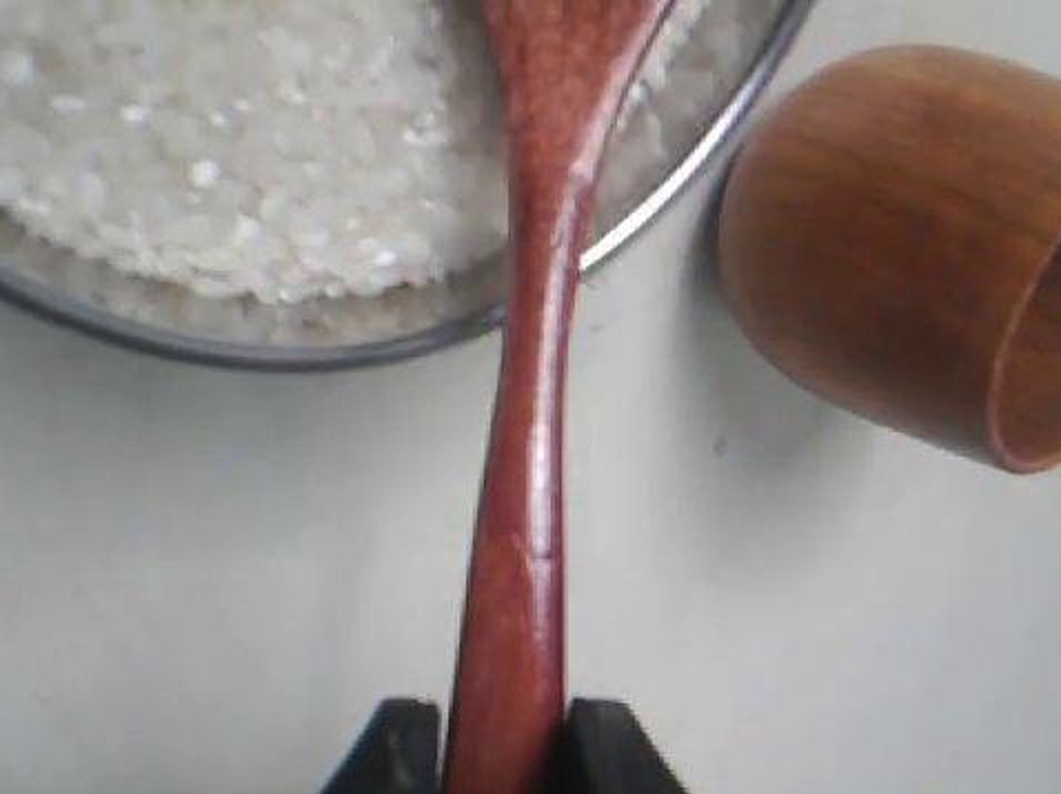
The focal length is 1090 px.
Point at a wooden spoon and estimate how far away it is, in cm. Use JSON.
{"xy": [567, 54], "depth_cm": 12.0}
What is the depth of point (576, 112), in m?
0.12
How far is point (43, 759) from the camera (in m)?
0.23
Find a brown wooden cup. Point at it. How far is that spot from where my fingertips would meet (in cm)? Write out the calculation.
Where the fingertips would meet: at (507, 777), depth ≈ 12.0 cm
Brown wooden cup: at (962, 242), depth ≈ 19.1 cm
Ahead = object depth - fingertip depth = 19.1 - 12.0 = 7.1 cm
Right of the fingertips ≈ 7.9 cm
Down from the fingertips ≈ -7.4 cm
Total distance = √(ahead² + right² + down²) = √(7.1² + 7.9² + (-7.4)²) = 12.9 cm
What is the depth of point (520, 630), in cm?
10.7
